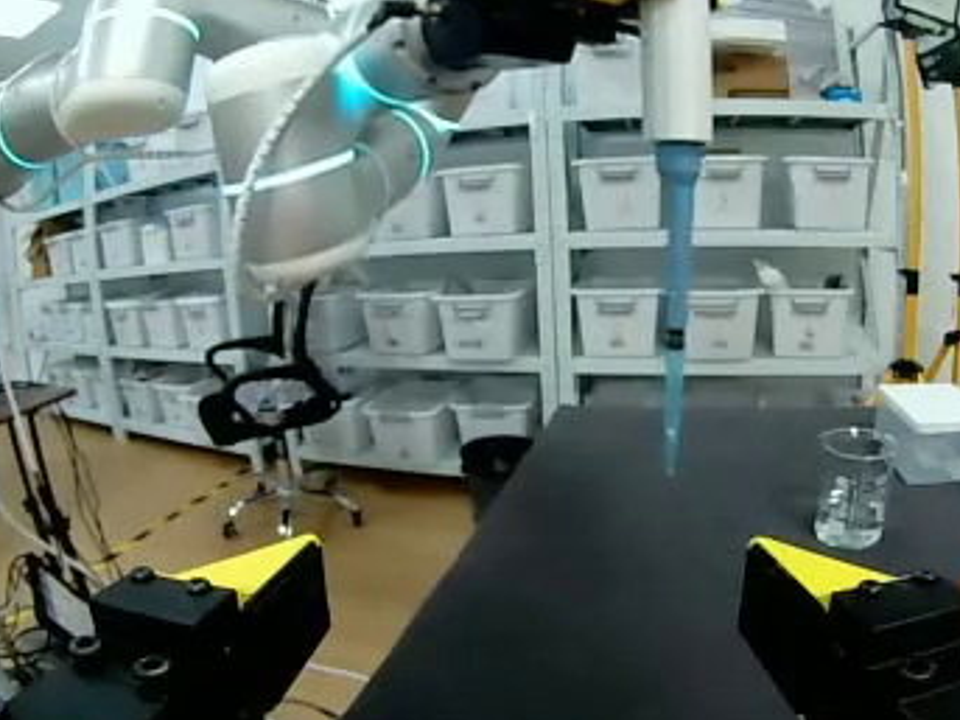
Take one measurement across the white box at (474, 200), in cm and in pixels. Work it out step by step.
True span ≈ 28.2 cm
Opposite edges: (445, 203), (526, 197)
Apparent span = √((526 − 445)² + (203 − 197)²) = 81 px
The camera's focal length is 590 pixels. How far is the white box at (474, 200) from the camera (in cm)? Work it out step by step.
Distance = focal length × true span / apparent span = 590 × 28.2 / 81 = 205.4 cm
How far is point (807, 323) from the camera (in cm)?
176.2
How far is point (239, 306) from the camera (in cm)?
228.1
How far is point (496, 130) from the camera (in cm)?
202.7
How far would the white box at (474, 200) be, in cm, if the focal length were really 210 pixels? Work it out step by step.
Distance = focal length × true span / apparent span = 210 × 28.2 / 81 = 73.1 cm
